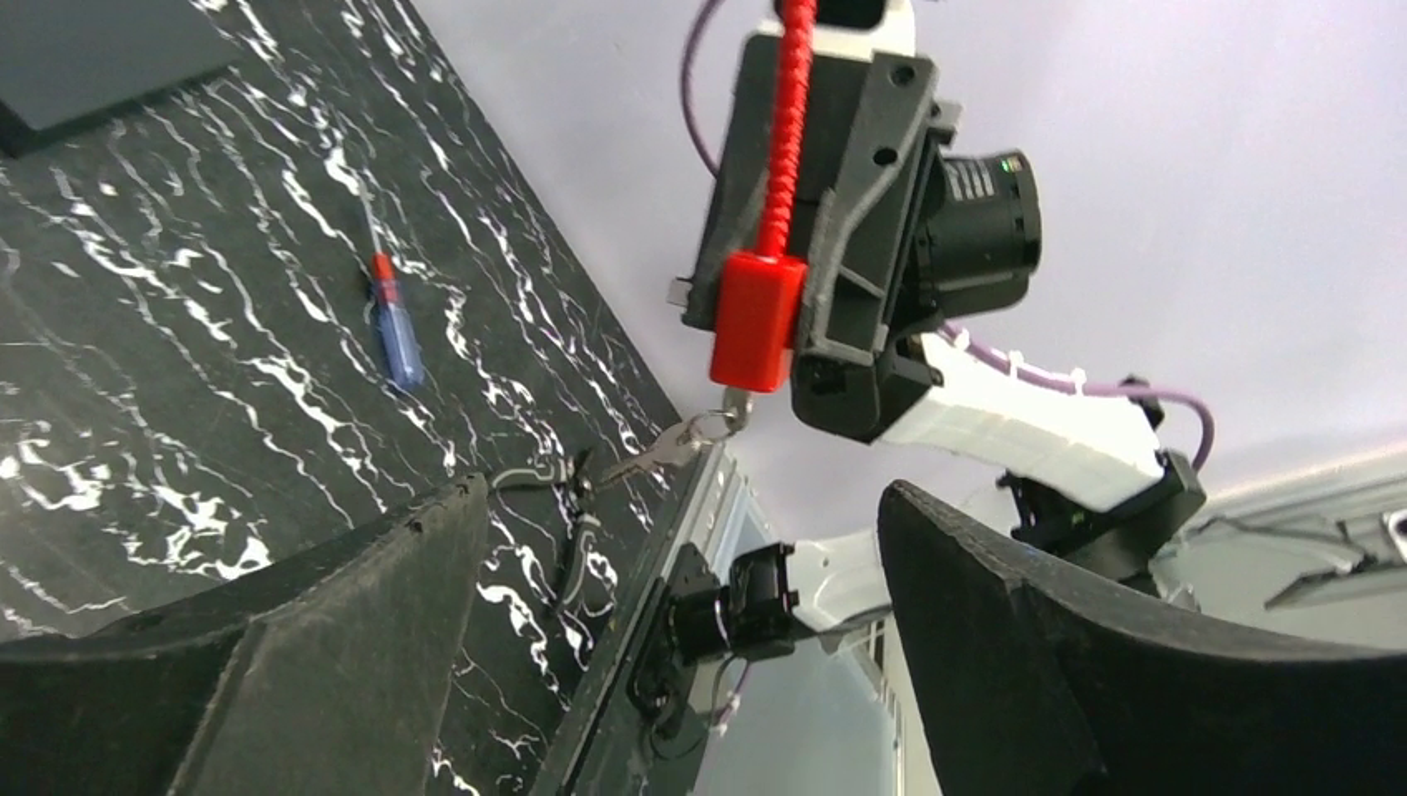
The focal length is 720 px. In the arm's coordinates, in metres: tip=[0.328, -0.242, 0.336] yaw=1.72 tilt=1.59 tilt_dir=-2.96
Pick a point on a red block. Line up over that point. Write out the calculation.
Red block: pixel (759, 289)
Spot straight below the gripper: (17, 747)
Gap right in the image ≈ -0.005 m (measured in the arm's xy plane; from this camera angle, the point appears right of the landing spot)
Gap up in the image ≈ 0.043 m
Image right, in the arm's axes = (cos(yaw), sin(yaw)) = (cos(1.72), sin(1.72)) = (-0.149, 0.989)
Image up, in the arm's axes = (-sin(yaw), cos(yaw)) = (-0.989, -0.149)
Move = gap right × image right + gap up × image up = -0.005 × (-0.149, 0.989) + 0.043 × (-0.989, -0.149) = (-0.042, -0.011) m
Target = tip + move = (0.328, -0.242) + (-0.042, -0.011) = (0.286, -0.253) m
Length of the move = √((-0.042)² + (-0.011)²) = 0.043 m
Already lined up (within 0.02 m)? 0.043 ≥ 0.02, so no
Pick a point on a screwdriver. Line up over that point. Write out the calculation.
Screwdriver: pixel (394, 319)
Spot straight below the gripper: (17, 747)
Gap right in the image ≈ 0.066 m
Gap up in the image ≈ 0.306 m
Image right, in the arm's axes = (cos(yaw), sin(yaw)) = (cos(1.72), sin(1.72)) = (-0.149, 0.989)
Image up, in the arm's axes = (-sin(yaw), cos(yaw)) = (-0.989, -0.149)
Move = gap right × image right + gap up × image up = 0.066 × (-0.149, 0.989) + 0.306 × (-0.989, -0.149) = (-0.312, 0.020) m
Target = tip + move = (0.328, -0.242) + (-0.312, 0.020) = (0.016, -0.222) m
Length of the move = √((-0.312)² + 0.020²) = 0.313 m
Already lined up (within 0.02 m)? 0.313 ≥ 0.02, so no
